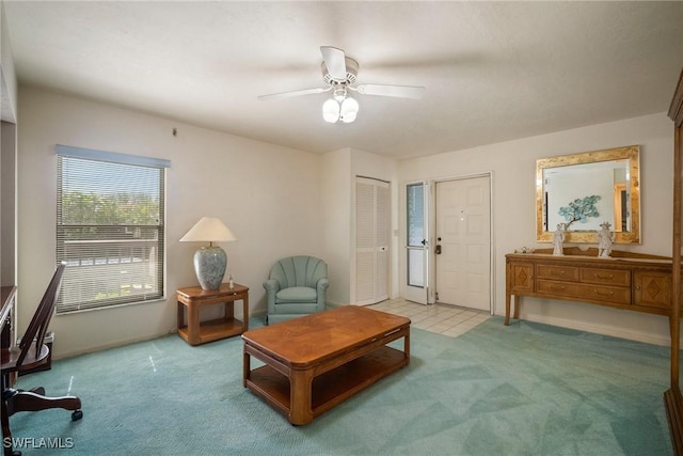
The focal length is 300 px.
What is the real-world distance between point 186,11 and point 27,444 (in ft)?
8.48

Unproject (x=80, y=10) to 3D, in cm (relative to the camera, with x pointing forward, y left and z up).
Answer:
(171, 148, 124)

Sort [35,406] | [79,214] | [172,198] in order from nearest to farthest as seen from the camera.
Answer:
[35,406], [79,214], [172,198]

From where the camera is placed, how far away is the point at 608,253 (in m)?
3.28

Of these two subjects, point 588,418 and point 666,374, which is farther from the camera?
point 666,374

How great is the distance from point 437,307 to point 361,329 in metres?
2.73

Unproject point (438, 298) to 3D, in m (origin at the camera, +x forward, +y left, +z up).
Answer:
(4.97, -1.59, -1.16)

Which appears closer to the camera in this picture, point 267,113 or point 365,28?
point 365,28

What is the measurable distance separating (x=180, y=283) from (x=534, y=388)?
3.59 m

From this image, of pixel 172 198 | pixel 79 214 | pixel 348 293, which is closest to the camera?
pixel 79 214

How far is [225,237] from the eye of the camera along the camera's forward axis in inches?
129

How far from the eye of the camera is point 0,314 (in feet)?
5.26

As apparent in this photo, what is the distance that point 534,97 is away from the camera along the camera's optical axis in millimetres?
2795

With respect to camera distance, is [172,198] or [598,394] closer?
[598,394]

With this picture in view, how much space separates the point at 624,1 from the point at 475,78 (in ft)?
3.05

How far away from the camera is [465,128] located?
3660 mm

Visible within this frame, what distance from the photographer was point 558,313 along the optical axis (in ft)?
12.4

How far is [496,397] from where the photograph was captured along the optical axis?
7.06 feet

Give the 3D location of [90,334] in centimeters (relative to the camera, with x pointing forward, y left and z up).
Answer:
(293, 245, -104)

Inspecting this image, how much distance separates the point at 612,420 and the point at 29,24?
4346 millimetres

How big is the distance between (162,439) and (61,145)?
2707 mm

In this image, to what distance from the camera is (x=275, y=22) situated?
70.7 inches

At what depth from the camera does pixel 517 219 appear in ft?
13.5
